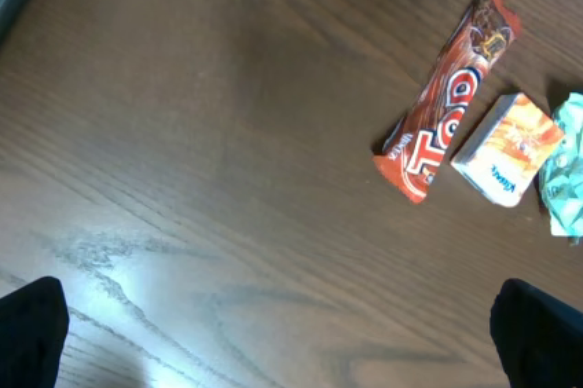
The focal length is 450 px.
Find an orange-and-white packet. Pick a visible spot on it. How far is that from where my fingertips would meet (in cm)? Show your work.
Where the fingertips would meet: pixel (274, 303), depth: about 9.5 cm
Orange-and-white packet: pixel (407, 160), depth: about 33.1 cm
Ahead = object depth - fingertip depth = 33.1 - 9.5 = 23.6 cm
Right of the fingertips: about 9.6 cm
Down from the fingertips: about -2.3 cm
Straight-line distance = sqrt(ahead^2 + right^2 + down^2) = sqrt(23.6^2 + 9.6^2 + (-2.3)^2) = 25.6 cm
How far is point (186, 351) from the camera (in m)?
0.329
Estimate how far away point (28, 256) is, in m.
0.313
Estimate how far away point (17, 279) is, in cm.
31.2
